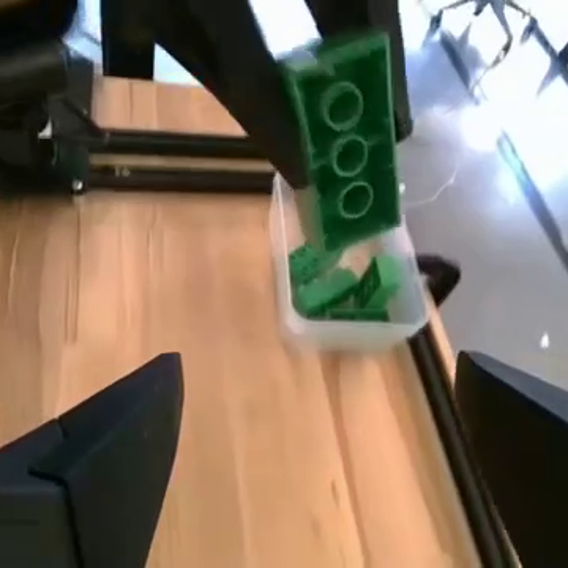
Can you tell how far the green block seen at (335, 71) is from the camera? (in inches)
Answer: 6.0 inches.
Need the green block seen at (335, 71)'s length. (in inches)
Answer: 2.5 inches.
